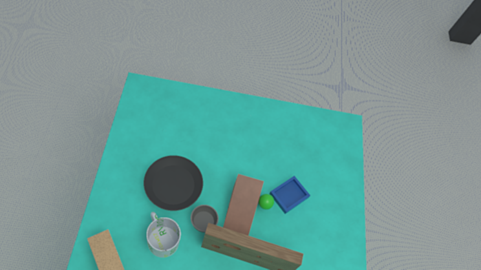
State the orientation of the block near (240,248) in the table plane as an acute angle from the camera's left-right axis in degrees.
15

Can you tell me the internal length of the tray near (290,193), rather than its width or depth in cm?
7

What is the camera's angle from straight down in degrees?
30

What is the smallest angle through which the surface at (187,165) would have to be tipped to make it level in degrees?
39

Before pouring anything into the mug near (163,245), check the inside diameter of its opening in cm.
7

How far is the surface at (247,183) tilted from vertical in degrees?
57

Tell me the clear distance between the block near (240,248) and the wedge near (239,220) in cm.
3

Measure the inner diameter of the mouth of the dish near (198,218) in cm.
6

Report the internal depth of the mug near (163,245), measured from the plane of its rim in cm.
6

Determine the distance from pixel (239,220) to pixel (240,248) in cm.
11

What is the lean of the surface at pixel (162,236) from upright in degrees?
90

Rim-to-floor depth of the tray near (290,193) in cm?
1

